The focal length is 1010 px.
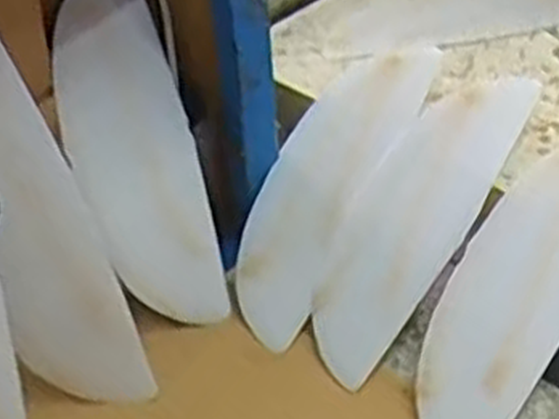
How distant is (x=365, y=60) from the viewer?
2.273ft

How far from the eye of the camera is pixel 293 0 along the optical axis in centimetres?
79.5

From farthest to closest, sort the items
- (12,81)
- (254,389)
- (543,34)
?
(543,34), (254,389), (12,81)

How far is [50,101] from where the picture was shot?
58.0 cm

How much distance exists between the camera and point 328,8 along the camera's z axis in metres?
0.769

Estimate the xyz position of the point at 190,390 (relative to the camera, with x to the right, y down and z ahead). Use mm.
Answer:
(-49, 101, 567)

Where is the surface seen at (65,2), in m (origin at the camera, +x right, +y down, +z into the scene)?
(-0.126, -0.122, 0.598)

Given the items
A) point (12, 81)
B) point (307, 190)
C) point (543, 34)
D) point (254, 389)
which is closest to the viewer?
point (12, 81)

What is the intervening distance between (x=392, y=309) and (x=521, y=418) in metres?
0.093

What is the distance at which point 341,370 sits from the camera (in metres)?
0.569

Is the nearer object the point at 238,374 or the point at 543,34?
the point at 238,374

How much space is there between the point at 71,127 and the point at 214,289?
0.126 m

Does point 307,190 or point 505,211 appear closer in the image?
point 505,211

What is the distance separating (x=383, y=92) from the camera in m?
0.665

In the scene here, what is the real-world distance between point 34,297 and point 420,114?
0.870 feet

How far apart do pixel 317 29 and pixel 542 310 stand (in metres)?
0.301

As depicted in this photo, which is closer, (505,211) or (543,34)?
(505,211)

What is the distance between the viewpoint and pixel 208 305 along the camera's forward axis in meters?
0.604

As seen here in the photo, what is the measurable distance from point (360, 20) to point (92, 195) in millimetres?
272

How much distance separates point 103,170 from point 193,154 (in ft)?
0.182

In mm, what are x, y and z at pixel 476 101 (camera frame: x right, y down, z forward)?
(126, -69, 635)

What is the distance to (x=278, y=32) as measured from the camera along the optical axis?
74.7cm

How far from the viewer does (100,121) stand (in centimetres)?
59.3
